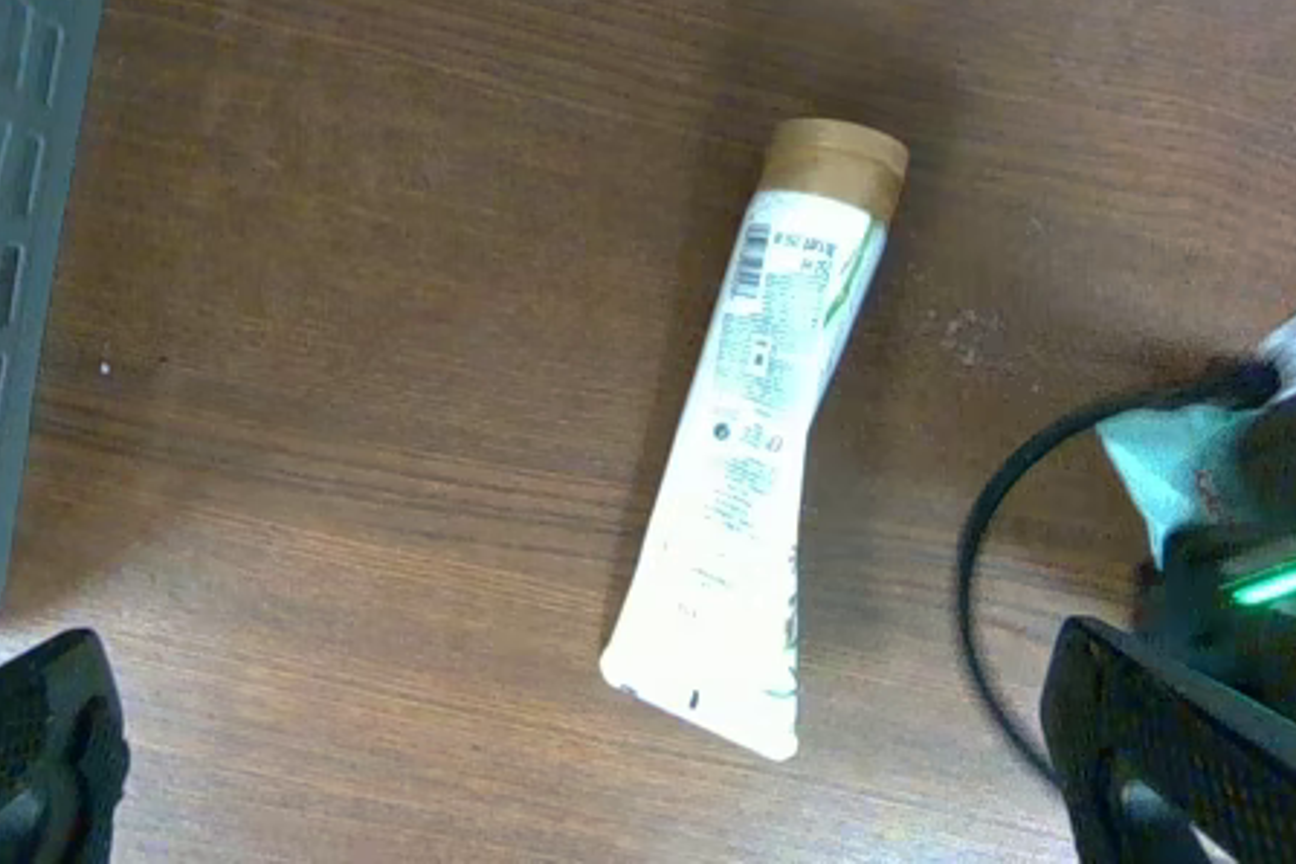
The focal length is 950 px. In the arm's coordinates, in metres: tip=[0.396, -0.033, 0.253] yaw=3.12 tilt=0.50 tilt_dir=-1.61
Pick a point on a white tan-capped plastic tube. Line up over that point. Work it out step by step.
White tan-capped plastic tube: at (705, 636)
Going straight down, the gripper lands at: (576, 461)
Gap right in the picture ≈ 0.045 m
Gap up in the picture ≈ -0.057 m
Picture right, in the arm's axes = (cos(yaw), sin(yaw)) = (cos(3.12), sin(3.12)) = (-1.000, 0.022)
Picture up, in the arm's axes = (-sin(yaw), cos(yaw)) = (-0.022, -1.000)
Move = gap right × picture right + gap up × picture up = 0.045 × (-1.000, 0.022) + (-0.057) × (-0.022, -1.000) = (-0.044, 0.058) m
Goal = tip + move = (0.396, -0.033) + (-0.044, 0.058) = (0.352, 0.025) m
Distance to move = √((-0.044)² + 0.058²) = 0.073 m
Lined up to begin with (within 0.02 m)? 0.073 ≥ 0.02, so no
